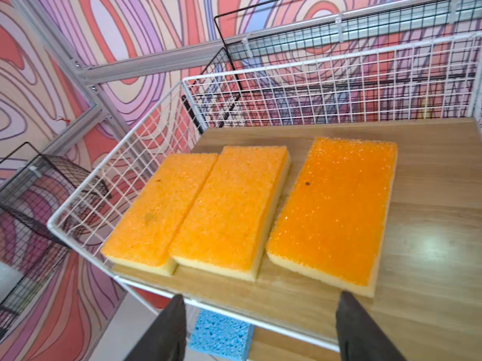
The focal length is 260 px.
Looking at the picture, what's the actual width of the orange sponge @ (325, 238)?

7 cm

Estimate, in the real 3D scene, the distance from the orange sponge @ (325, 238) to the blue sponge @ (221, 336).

22 cm

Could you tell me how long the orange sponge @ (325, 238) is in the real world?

11 cm

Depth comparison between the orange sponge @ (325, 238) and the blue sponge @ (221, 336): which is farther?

the blue sponge

